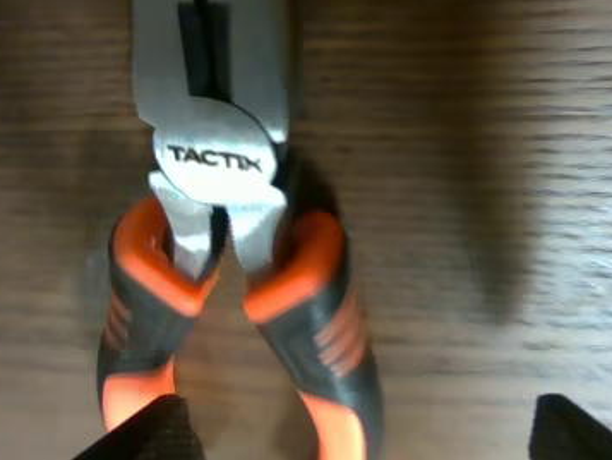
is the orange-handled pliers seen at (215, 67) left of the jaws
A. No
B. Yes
B.
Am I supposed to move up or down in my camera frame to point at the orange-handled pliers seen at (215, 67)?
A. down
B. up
B.
